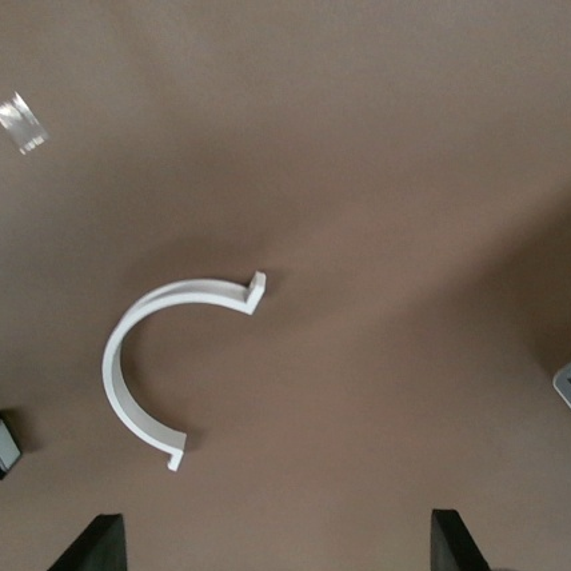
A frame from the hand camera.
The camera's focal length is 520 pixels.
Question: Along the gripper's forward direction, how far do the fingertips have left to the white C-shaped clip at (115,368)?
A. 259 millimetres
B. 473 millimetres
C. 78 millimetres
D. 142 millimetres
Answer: A

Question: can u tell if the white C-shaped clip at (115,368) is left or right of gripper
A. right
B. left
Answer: B

